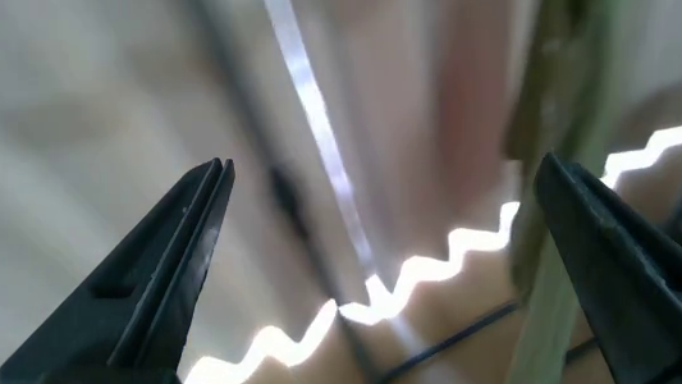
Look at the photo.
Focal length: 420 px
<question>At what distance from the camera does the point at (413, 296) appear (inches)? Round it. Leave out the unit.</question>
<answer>45</answer>
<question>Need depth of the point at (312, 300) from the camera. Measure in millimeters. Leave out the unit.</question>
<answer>975</answer>
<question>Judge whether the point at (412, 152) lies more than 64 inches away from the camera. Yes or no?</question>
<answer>No</answer>
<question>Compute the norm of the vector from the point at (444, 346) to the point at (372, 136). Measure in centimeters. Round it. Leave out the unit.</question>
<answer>61</answer>
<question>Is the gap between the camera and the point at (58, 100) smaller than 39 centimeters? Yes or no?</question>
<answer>No</answer>
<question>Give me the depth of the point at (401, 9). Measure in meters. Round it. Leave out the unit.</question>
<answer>0.60</answer>
